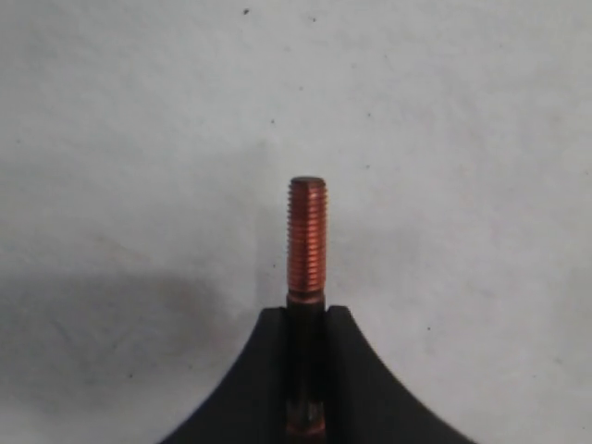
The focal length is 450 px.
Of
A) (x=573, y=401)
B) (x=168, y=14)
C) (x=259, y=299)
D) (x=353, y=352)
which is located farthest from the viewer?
(x=573, y=401)

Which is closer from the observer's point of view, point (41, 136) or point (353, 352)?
point (353, 352)

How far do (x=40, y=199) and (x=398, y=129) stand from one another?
0.345ft

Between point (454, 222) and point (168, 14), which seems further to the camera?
point (454, 222)

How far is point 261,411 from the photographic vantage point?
0.075m

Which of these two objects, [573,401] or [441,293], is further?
[573,401]

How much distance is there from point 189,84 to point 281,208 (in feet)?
0.146

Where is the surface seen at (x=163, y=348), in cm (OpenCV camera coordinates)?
(-4.4, 4.6, 14.5)

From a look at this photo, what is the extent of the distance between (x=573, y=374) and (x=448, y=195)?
9.1 cm

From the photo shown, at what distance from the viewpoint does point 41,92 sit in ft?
0.397

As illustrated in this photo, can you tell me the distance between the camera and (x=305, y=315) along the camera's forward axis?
4.12 inches

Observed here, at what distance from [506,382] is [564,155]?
0.278 feet

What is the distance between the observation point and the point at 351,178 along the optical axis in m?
0.141

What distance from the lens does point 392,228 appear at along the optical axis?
147mm

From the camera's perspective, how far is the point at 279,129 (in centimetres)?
13.3

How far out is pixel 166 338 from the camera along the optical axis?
144 mm

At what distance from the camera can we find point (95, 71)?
122 mm

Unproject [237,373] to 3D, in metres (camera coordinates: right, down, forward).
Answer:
(-0.012, 0.032, 0.086)

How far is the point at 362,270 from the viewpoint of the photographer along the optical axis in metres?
0.149

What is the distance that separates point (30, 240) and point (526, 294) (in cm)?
16.1

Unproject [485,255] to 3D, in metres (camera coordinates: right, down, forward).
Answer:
(0.062, 0.018, 0.155)

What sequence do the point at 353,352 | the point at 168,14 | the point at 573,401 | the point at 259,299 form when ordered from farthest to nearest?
the point at 573,401 → the point at 259,299 → the point at 168,14 → the point at 353,352
